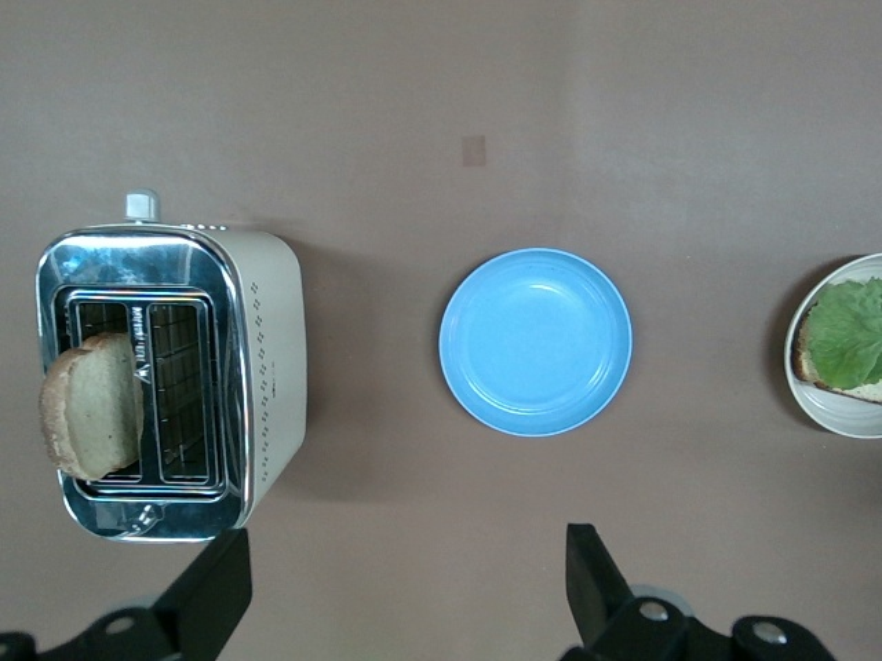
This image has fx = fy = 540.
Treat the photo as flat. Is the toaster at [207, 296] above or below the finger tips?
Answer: above
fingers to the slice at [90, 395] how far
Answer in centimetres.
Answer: 32.5 cm
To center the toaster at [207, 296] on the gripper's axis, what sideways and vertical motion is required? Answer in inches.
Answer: left: 6.4 in; up: 2.8 in
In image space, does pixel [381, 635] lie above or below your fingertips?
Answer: below
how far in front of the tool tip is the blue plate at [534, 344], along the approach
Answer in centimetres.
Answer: 40.9 cm
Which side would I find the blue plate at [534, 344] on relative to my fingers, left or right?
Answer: right
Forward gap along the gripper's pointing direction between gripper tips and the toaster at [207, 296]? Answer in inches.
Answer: 8.9 in
